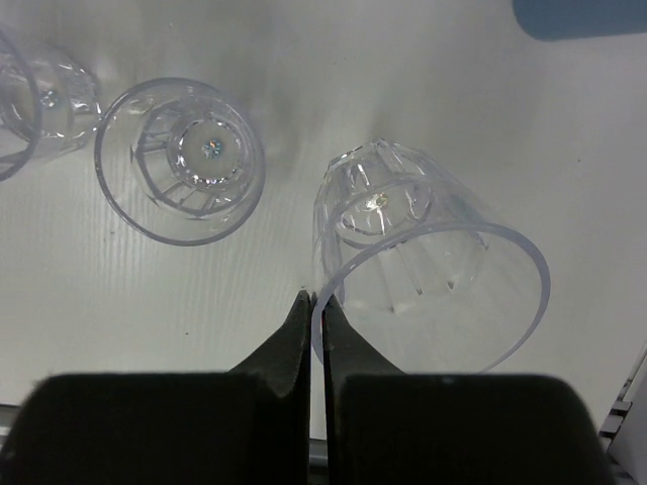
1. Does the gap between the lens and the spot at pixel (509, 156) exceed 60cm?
no
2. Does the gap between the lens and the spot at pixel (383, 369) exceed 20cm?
no
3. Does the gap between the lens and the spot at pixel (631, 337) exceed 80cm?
no
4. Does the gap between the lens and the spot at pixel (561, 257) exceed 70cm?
no
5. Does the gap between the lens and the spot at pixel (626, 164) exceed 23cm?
yes
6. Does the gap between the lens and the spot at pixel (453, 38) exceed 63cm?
no
